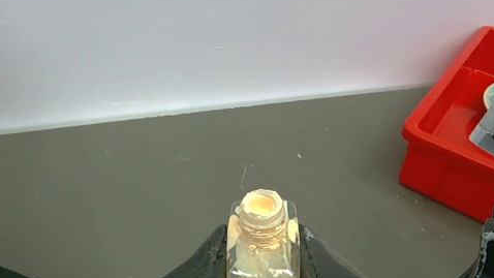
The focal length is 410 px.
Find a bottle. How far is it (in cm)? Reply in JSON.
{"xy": [264, 229], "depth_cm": 10.8}
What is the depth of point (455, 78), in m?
0.547
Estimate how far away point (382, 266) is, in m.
0.378
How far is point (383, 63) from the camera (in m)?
0.656
